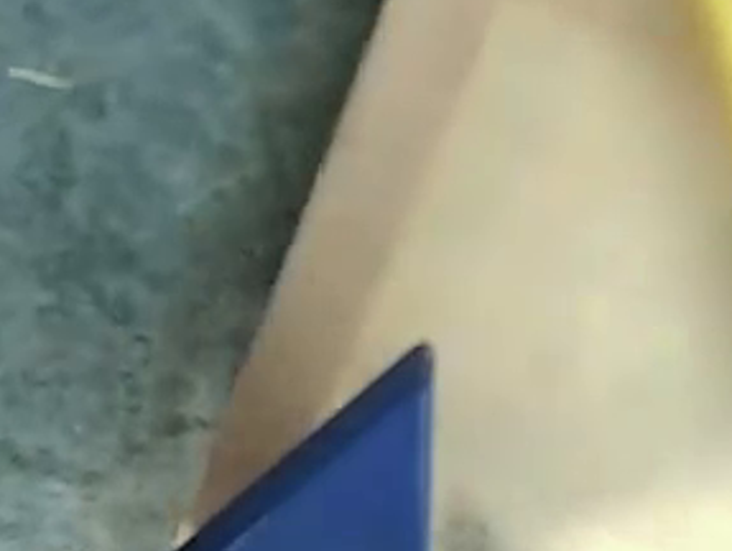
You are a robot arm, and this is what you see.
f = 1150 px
In camera coordinates, the square wooden tray @ column 366, row 243 has a depth of 12 cm.
The actual distance between the blue triangle @ column 340, row 536 and the square wooden tray @ column 366, row 243 is close to 3 cm.
The distance from the camera to the blue triangle @ column 340, row 536 is 11 cm.
